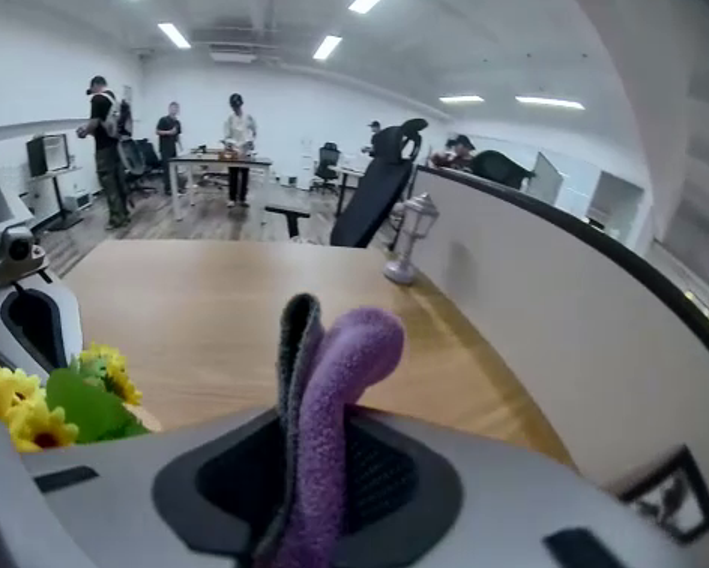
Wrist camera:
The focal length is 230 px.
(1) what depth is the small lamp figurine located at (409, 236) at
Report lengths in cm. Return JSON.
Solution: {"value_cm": 47.8}
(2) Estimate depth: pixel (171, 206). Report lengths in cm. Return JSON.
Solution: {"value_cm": 258.4}
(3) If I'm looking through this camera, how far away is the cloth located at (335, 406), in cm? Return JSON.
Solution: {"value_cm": 8.3}
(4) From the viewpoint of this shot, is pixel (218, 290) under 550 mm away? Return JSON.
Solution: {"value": true}
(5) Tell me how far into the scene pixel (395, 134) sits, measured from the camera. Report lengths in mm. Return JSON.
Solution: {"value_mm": 691}
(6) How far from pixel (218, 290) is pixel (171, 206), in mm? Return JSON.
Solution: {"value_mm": 3533}
